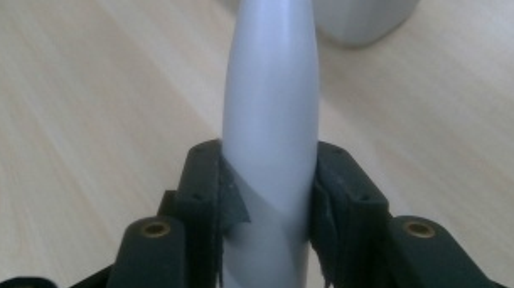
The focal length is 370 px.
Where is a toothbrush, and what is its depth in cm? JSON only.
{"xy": [268, 149], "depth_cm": 8.4}
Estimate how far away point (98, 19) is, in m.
0.261
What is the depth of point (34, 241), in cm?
20.2
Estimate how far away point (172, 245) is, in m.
0.064
